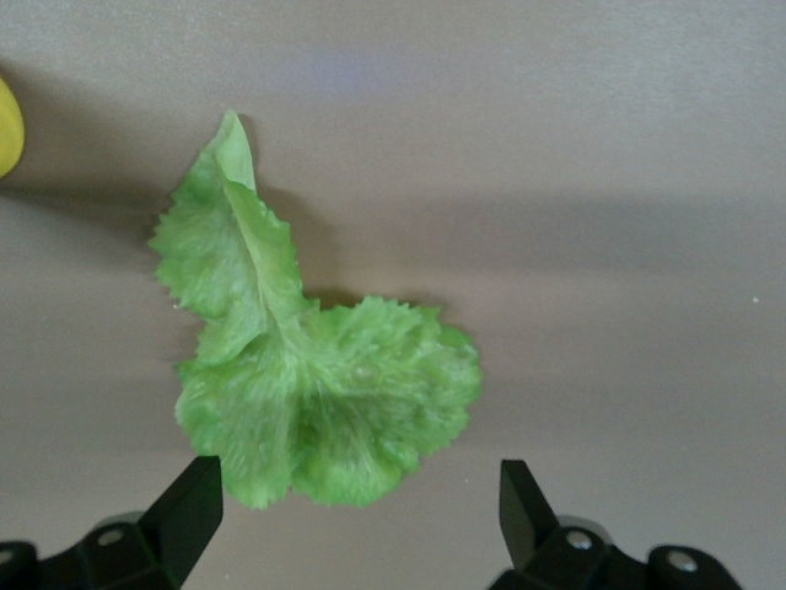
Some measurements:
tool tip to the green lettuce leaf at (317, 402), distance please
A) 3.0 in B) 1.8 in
B) 1.8 in
